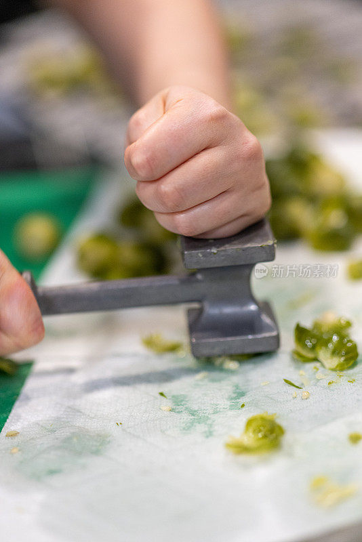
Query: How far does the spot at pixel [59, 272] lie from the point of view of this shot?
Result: about 0.649 metres
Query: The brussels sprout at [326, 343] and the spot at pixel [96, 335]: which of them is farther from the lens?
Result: the spot at pixel [96, 335]
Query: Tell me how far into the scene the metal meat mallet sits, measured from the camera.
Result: about 0.501 metres
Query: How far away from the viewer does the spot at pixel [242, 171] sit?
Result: about 0.465 metres
